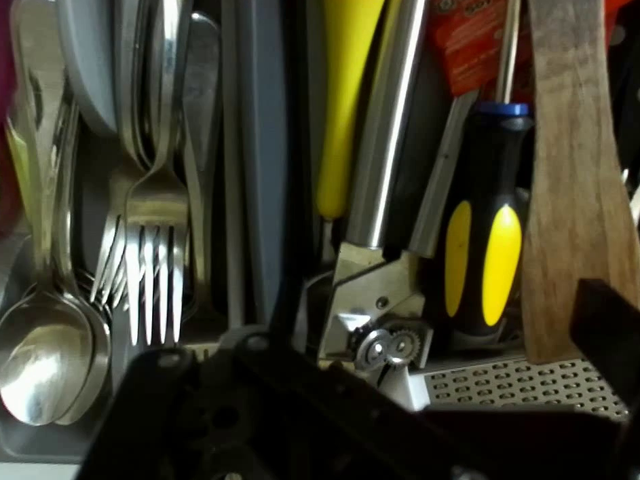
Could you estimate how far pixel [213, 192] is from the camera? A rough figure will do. 23 centimeters
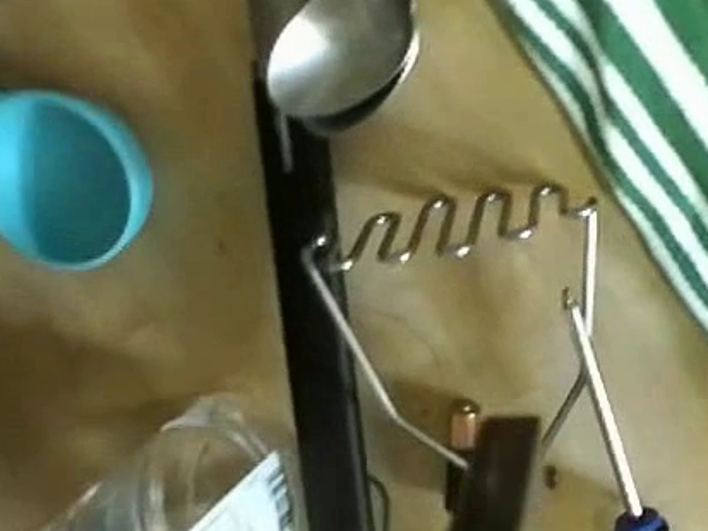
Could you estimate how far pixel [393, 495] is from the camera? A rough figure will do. 56 centimeters
